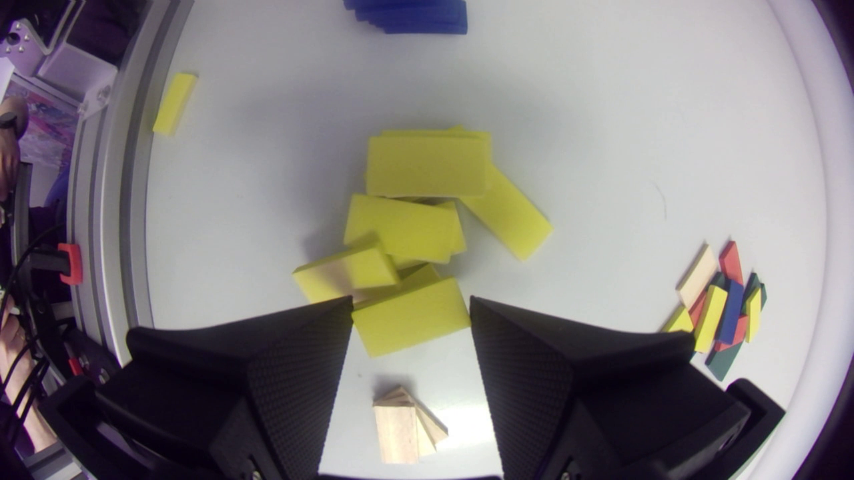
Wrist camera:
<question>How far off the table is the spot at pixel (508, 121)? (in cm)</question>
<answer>0.0cm</answer>
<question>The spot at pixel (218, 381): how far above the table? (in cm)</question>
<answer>9.1cm</answer>
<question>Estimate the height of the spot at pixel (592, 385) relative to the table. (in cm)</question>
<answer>8.2cm</answer>
